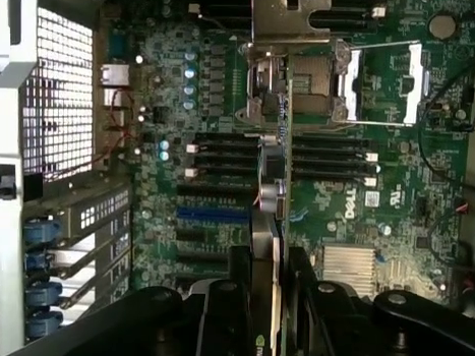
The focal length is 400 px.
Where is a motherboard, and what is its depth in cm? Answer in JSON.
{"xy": [193, 107], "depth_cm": 34.5}
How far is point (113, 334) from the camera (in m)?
0.087
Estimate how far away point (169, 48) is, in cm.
34.5
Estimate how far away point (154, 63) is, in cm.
34.8
